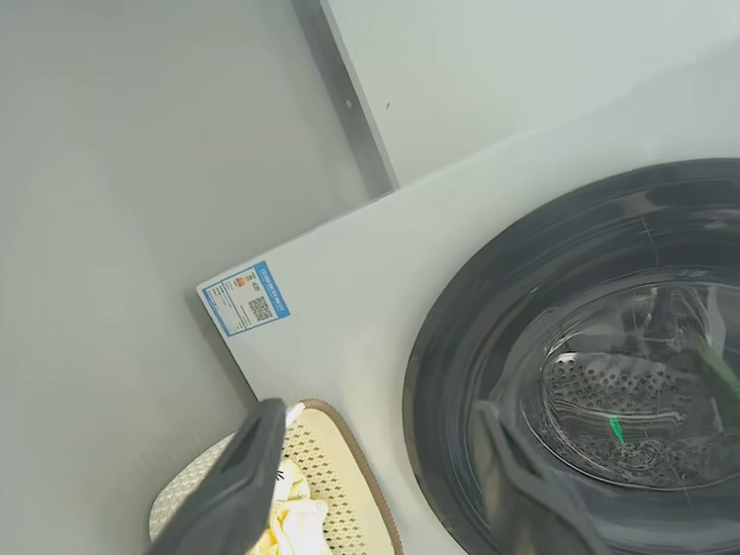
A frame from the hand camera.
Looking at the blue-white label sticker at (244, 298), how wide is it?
64 millimeters
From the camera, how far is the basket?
603 millimeters
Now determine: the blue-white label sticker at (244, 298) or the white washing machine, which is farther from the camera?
The blue-white label sticker
